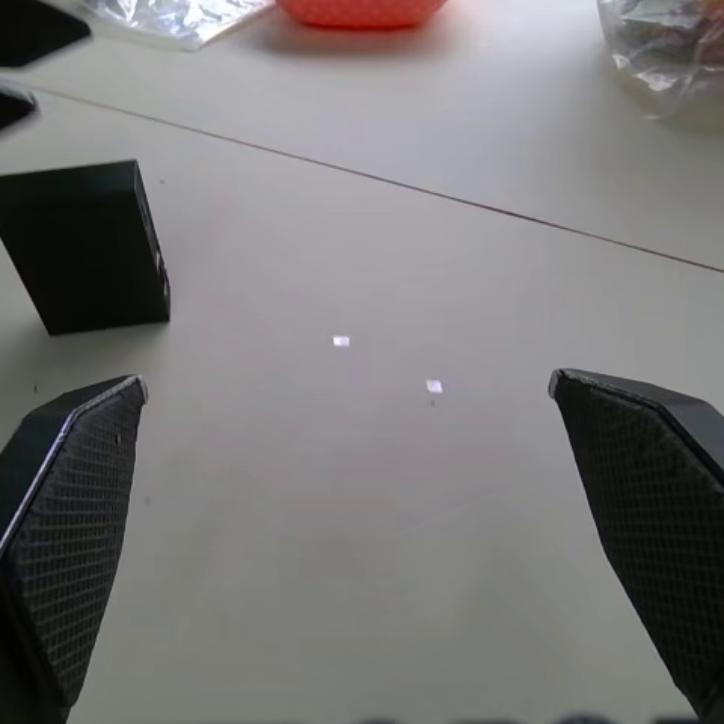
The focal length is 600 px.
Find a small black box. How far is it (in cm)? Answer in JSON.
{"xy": [76, 227], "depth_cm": 18.3}
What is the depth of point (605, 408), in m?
0.085
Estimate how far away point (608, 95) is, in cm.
31.3
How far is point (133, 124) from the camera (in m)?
0.321
